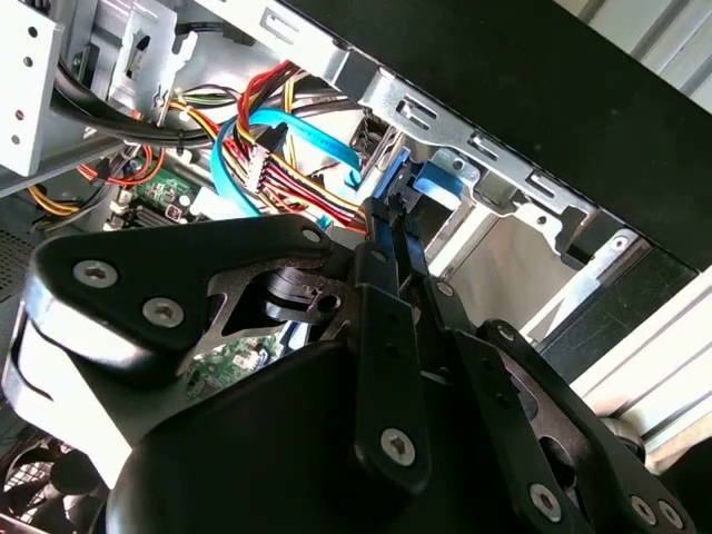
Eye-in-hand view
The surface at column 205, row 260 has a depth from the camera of 3.4 inches.
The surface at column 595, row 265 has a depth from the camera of 5.9 inches.
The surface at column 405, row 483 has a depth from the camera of 2.4 inches.
